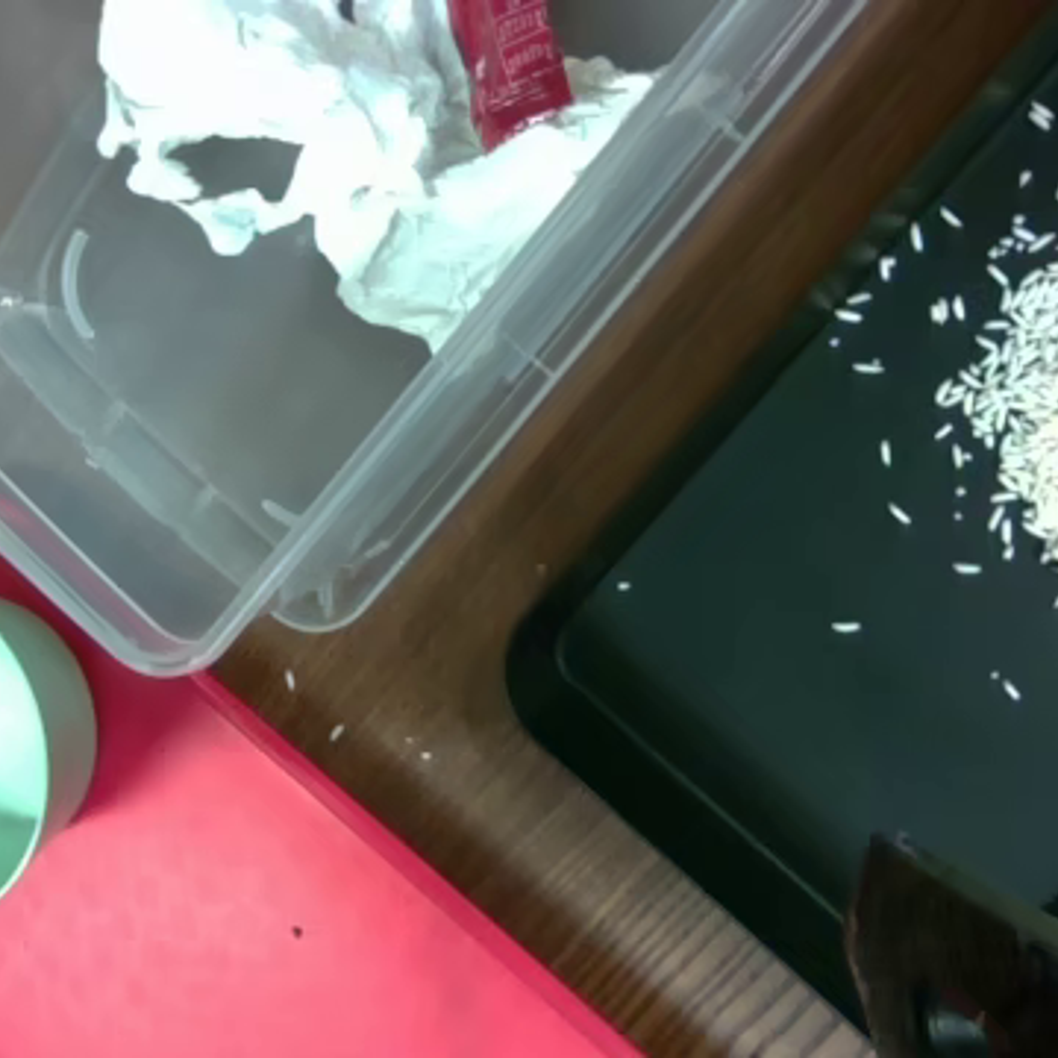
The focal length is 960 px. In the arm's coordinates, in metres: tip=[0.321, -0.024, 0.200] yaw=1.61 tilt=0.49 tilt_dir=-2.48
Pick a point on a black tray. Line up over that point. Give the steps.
Black tray: at (774, 736)
Going straight down, the gripper lands at: (596, 617)
Error right in the image: about 0.052 m
Error up in the image: about -0.033 m
Image right, in the arm's axes = (cos(yaw), sin(yaw)) = (cos(1.61), sin(1.61)) = (-0.039, 0.999)
Image up, in the arm's axes = (-sin(yaw), cos(yaw)) = (-0.999, -0.039)
Move = error right * image right + error up * image up = 0.052 * (-0.039, 0.999) + (-0.033) * (-0.999, -0.039) = (0.031, 0.053) m
Goal = tip + move = (0.321, -0.024) + (0.031, 0.053) = (0.352, 0.029) m
Length of the move = sqrt(0.031^2 + 0.053^2) = 0.061 m
Lined up already (within 0.02 m)? 0.061 >= 0.02, so no
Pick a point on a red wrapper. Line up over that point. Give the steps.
Red wrapper: at (501, 107)
Going straight down, the gripper lands at: (596, 617)
Error right in the image: about -0.023 m
Error up in the image: about 0.142 m
Image right, in the arm's axes = (cos(yaw), sin(yaw)) = (cos(1.61), sin(1.61)) = (-0.039, 0.999)
Image up, in the arm's axes = (-sin(yaw), cos(yaw)) = (-0.999, -0.039)
Move = error right * image right + error up * image up = -0.023 * (-0.039, 0.999) + 0.142 * (-0.999, -0.039) = (-0.141, -0.029) m
Goal = tip + move = (0.321, -0.024) + (-0.141, -0.029) = (0.180, -0.053) m
Length of the move = sqrt((-0.141)^2 + (-0.029)^2) = 0.144 m
Lined up already (within 0.02 m)? 0.144 >= 0.02, so no
